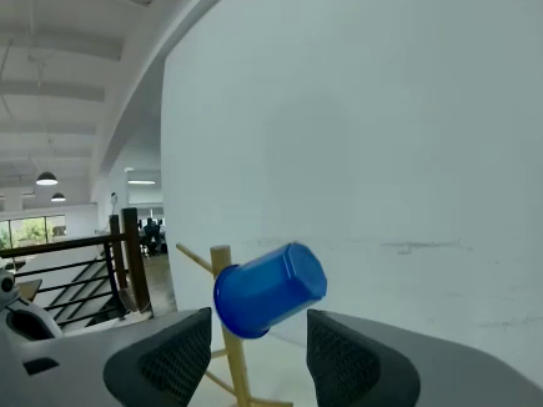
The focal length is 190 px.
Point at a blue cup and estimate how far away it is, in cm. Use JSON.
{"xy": [256, 295], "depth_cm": 13.7}
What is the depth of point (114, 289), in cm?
162.5
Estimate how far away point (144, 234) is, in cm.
506.2
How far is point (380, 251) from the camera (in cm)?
32.4
